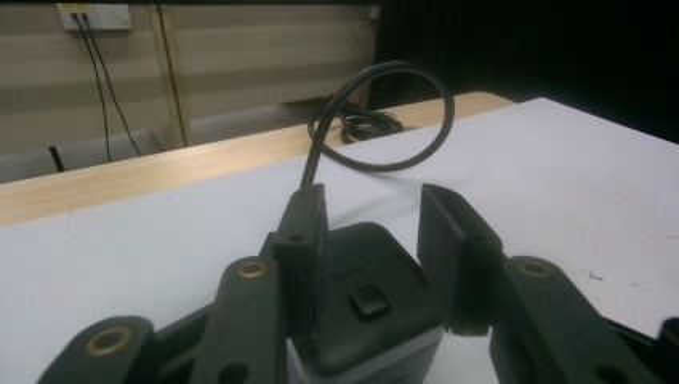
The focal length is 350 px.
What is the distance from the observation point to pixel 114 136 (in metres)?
1.304

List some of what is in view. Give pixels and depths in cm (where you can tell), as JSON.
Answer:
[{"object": "cube", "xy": [369, 295], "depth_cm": 12.5}, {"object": "cable", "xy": [450, 109]}]

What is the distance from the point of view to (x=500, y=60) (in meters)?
1.062

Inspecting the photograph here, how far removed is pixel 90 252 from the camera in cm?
20.9

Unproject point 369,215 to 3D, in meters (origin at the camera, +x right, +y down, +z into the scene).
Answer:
(0.022, 0.017, 0.258)

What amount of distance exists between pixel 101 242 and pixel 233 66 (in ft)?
4.218

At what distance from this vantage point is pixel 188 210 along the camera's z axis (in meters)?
0.248

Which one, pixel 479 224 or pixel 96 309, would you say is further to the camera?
pixel 96 309

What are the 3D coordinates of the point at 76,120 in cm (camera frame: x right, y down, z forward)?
(-85.3, -23.2, 111.5)

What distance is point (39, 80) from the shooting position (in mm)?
1010

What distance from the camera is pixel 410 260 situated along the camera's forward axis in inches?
5.69

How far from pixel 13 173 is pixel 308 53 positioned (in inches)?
48.73

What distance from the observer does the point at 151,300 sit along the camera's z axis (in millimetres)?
186

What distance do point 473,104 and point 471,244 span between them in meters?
0.514

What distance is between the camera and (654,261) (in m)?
0.241

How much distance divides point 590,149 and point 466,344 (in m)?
0.327

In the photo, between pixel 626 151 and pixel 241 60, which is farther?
pixel 241 60

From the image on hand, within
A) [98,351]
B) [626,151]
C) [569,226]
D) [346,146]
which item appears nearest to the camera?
[98,351]
